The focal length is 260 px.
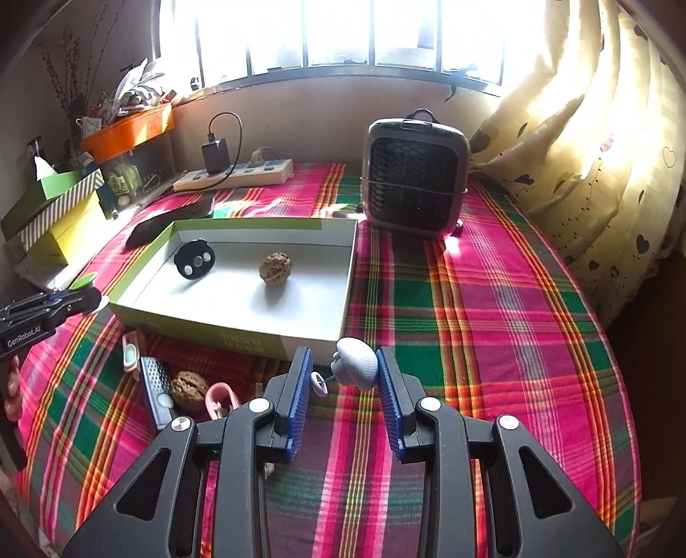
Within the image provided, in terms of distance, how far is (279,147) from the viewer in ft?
1.768

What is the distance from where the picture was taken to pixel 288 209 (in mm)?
360

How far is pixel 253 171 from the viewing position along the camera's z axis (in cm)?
43.2

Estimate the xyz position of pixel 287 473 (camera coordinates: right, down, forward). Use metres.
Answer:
(-0.034, 0.115, 0.131)

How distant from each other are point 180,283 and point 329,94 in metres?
0.469

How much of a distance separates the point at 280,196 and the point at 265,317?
0.244m

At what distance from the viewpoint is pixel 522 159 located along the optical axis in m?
0.367

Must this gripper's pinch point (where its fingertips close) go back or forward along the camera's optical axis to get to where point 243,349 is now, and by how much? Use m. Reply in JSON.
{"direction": "forward", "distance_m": 0.054}

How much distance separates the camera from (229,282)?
251 mm

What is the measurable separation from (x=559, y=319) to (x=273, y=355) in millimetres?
279

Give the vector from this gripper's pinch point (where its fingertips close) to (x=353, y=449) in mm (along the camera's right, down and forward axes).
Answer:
(6, 65, 14)

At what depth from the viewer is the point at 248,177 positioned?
1.410 feet

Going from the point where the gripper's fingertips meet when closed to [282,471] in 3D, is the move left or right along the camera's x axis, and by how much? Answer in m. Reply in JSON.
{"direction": "left", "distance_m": 0.038}

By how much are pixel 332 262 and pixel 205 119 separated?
0.574 metres

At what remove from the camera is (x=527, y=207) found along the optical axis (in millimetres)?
435

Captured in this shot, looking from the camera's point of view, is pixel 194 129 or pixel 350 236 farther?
pixel 194 129

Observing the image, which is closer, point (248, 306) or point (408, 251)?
point (248, 306)

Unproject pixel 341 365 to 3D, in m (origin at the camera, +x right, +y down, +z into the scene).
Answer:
(0.000, 0.033, 0.108)

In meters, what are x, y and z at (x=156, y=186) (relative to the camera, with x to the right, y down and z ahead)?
(-0.479, -0.262, 0.521)

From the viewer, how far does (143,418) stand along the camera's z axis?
14.5cm

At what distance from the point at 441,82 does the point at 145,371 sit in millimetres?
628

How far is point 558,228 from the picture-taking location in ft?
1.546

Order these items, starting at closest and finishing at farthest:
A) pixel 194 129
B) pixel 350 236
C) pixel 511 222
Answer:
1. pixel 350 236
2. pixel 511 222
3. pixel 194 129

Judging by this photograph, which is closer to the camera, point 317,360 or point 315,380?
point 315,380

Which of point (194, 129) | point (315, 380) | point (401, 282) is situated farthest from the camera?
point (194, 129)

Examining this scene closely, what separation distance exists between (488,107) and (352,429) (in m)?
0.594

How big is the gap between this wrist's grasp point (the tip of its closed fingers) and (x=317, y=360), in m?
0.055
